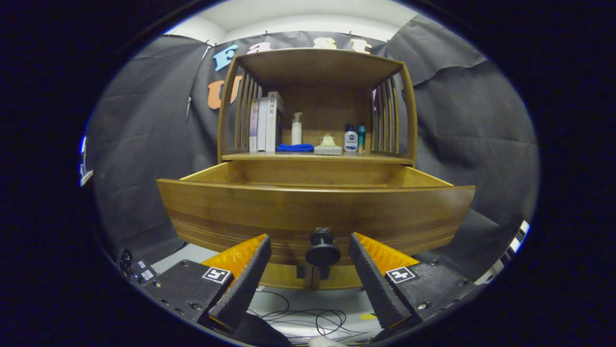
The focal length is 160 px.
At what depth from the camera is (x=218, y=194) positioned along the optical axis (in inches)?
5.87

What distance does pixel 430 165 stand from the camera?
73.0 cm

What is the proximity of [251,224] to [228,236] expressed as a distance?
0.162ft

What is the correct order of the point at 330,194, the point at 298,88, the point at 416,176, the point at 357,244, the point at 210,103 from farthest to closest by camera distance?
the point at 210,103 > the point at 298,88 > the point at 416,176 > the point at 330,194 > the point at 357,244

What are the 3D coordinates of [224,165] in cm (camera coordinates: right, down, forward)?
(-21.4, -3.0, 33.5)

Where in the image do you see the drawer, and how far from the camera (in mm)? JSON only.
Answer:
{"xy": [315, 212], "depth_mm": 153}

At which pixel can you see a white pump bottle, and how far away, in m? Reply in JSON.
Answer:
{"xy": [297, 128], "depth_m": 0.643}

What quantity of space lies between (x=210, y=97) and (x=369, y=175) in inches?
48.74

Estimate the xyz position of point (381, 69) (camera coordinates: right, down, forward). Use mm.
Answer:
(247, -439, 376)

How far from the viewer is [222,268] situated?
72 millimetres

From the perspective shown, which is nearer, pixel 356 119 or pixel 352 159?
pixel 352 159

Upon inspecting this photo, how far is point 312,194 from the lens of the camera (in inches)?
5.81

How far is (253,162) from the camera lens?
0.443m

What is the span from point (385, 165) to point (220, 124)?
0.491 m

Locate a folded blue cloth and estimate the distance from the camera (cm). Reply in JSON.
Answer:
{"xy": [294, 148], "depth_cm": 56.0}

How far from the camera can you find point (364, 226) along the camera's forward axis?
15.8cm

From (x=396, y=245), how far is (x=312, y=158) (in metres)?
0.283

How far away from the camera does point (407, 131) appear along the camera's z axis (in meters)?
0.371

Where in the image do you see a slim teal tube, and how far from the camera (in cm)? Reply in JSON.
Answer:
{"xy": [361, 138], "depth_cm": 66.7}

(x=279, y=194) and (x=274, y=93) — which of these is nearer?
(x=279, y=194)

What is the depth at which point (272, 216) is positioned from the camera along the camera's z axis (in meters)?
0.155
